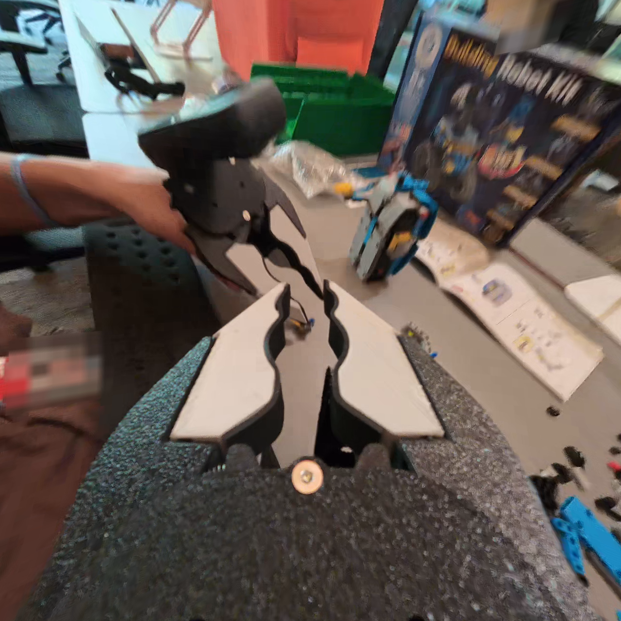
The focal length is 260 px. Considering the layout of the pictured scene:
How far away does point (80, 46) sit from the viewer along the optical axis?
27.96 inches

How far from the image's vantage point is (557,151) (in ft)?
1.124

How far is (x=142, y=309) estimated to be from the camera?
246 millimetres

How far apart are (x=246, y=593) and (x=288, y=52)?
0.807 metres

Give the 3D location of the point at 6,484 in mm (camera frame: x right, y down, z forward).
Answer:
(-199, 114, 170)

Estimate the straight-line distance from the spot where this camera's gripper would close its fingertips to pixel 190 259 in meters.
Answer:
0.204

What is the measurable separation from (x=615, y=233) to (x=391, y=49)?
101.97 inches

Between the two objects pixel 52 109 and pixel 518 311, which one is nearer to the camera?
pixel 518 311

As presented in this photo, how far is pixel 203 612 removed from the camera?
0.037 meters

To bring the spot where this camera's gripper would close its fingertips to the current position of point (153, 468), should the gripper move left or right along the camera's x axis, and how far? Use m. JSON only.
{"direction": "left", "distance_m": 0.033}

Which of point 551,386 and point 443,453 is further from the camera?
point 551,386

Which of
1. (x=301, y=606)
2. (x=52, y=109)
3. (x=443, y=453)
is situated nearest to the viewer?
(x=301, y=606)

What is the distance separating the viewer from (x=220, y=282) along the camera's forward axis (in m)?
0.308

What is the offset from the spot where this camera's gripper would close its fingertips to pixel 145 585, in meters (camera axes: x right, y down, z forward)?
(-0.024, 0.056, -0.113)

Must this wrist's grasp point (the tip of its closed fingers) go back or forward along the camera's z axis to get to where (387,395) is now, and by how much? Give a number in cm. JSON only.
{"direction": "back", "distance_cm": 8.0}

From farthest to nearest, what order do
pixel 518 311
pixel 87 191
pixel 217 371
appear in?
pixel 518 311
pixel 87 191
pixel 217 371

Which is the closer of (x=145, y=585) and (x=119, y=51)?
(x=145, y=585)

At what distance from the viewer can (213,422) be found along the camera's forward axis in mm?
66

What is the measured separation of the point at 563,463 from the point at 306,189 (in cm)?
46.1

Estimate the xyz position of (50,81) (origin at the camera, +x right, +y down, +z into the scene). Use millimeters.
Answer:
(-2018, -1780, 2020)

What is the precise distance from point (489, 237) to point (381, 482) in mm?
530

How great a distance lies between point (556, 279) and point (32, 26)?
430.7 centimetres

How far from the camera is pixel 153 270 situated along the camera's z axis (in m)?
0.276

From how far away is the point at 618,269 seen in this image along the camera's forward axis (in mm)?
1862

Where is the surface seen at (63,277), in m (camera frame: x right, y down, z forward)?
(-1.058, -0.141, 1.116)

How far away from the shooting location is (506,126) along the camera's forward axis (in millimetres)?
375

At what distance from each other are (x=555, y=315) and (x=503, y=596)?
46.3 cm
